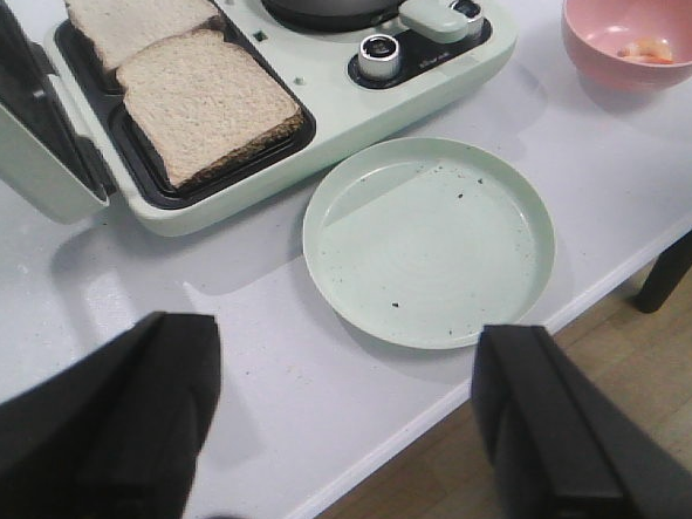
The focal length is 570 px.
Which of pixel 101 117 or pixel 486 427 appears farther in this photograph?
pixel 101 117

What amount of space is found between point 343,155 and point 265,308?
13.4 cm

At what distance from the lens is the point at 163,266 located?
44.0 centimetres

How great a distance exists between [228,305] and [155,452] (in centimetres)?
34.9

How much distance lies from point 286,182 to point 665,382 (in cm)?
106.7

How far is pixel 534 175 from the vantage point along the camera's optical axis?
47.1 centimetres

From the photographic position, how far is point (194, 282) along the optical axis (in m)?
0.432

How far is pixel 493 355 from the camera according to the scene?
10.3 centimetres

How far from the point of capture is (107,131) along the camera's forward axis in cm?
43.3

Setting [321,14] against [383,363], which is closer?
[383,363]

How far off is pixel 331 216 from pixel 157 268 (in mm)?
138

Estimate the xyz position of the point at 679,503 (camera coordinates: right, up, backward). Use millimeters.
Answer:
(39, -29, -69)

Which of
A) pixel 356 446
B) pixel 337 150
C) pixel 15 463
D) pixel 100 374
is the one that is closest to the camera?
pixel 15 463

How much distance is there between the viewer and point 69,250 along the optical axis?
450mm

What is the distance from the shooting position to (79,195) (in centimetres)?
33.0

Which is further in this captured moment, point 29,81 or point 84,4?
point 84,4

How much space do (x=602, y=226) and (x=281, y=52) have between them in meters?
0.293

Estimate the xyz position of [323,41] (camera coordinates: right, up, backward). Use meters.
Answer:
(-0.019, 0.184, -0.478)

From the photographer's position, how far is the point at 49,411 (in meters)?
0.078

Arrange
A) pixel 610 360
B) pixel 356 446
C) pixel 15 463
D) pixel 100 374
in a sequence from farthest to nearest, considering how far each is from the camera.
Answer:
pixel 610 360 > pixel 356 446 > pixel 100 374 > pixel 15 463

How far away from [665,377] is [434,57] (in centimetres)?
101.3

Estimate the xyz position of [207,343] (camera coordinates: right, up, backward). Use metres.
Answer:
(-0.025, -0.015, -0.105)

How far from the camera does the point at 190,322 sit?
10.9 cm
